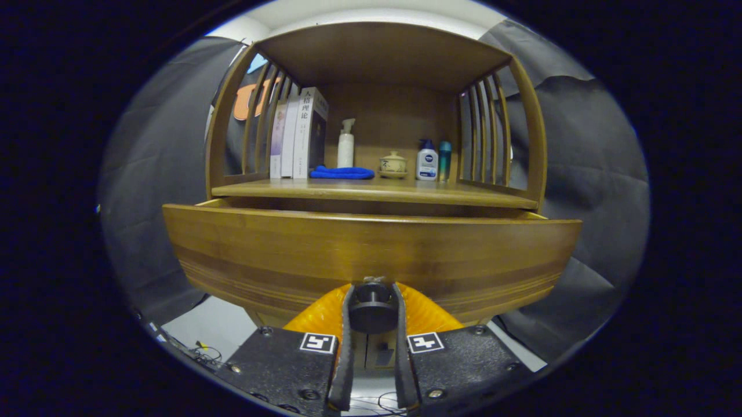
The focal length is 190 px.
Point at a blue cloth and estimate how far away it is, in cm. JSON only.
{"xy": [341, 172], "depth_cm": 40.6}
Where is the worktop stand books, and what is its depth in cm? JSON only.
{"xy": [298, 136], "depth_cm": 37.1}
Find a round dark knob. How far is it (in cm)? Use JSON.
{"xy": [372, 308], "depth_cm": 10.2}
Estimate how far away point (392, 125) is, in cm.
50.9
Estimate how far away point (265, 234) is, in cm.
13.0
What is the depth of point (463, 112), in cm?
45.5
